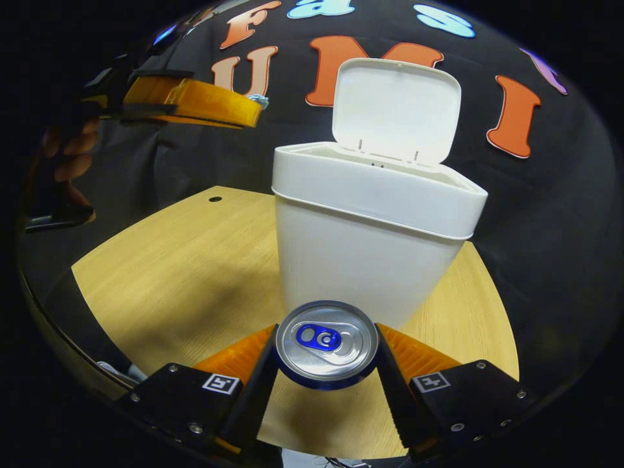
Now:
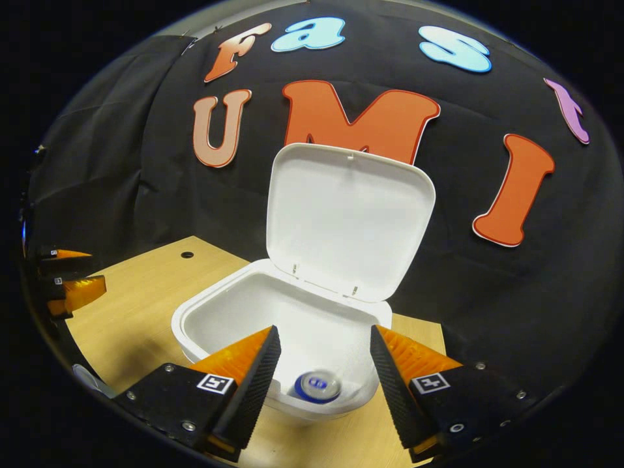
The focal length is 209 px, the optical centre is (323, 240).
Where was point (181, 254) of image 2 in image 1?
[209, 199]
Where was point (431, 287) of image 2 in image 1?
hidden
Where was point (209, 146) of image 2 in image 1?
[236, 95]
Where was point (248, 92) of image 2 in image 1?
[274, 48]
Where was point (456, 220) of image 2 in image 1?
[473, 133]
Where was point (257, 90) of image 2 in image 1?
[282, 46]
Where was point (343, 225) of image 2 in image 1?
[400, 108]
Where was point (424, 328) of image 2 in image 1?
hidden
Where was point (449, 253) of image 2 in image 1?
[471, 165]
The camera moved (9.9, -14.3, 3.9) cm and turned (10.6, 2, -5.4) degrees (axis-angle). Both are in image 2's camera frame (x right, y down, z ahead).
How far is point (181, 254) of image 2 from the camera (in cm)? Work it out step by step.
Match in image 1: (209, 199)
Lens distortion: too large to triangulate
Depth by eye ~ 67.4 cm
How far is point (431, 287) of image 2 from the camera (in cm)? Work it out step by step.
Match in image 1: hidden, so can't triangulate
Depth by eye ~ 48.0 cm
